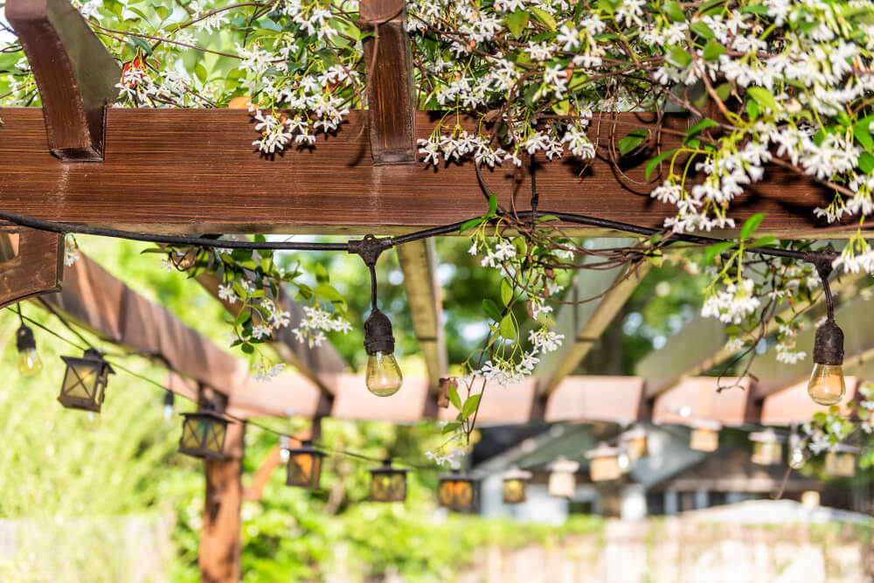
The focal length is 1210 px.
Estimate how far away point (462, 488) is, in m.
3.283
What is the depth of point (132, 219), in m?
1.614
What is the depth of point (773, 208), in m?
1.596
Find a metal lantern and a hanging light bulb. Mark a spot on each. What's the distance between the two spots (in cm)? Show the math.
Metal lantern: pixel (85, 381), depth ≈ 232.9 cm
Hanging light bulb: pixel (827, 349), depth ≈ 161.7 cm
Offset across the image ≈ 120.5 cm
Depth offset = 232.9 - 161.7 = 71.2 cm
Total distance = √(offset across the image² + depth offset²) = √(120.5² + 71.2²) = 140.0 cm
